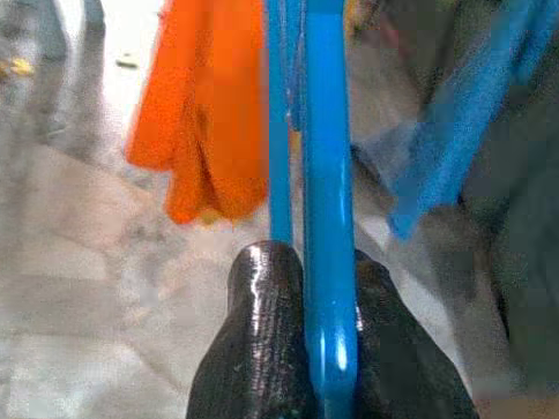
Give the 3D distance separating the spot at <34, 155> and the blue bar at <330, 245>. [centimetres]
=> It comes to 118.4 centimetres.
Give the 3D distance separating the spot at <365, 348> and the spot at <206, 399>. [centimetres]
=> It comes to 2.2 centimetres.
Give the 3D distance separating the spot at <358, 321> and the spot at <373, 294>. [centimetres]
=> It comes to 0.7 centimetres.
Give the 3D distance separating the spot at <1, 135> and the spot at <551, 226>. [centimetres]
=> It comes to 121.2 centimetres.
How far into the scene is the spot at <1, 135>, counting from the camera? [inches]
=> I'd say 43.8 inches.
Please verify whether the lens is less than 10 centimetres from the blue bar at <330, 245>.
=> yes
